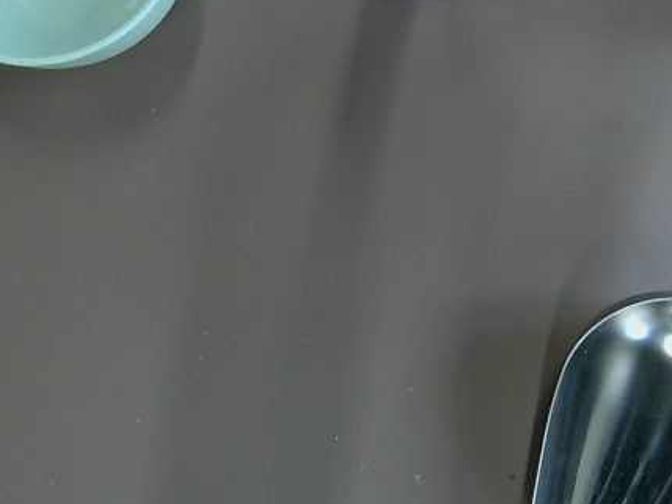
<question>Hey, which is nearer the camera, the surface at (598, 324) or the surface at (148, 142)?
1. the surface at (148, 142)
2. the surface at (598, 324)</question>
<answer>2</answer>
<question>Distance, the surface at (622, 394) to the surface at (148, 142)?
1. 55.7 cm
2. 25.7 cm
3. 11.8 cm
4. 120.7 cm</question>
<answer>2</answer>
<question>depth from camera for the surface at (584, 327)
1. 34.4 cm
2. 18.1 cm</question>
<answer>1</answer>
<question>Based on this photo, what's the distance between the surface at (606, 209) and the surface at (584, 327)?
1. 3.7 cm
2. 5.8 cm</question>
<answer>2</answer>
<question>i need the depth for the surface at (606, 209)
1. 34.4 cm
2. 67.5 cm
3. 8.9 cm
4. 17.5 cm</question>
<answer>1</answer>
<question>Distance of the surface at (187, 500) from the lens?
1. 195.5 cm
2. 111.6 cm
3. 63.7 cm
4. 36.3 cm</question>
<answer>4</answer>
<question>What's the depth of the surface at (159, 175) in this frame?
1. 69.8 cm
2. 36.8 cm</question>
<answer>2</answer>
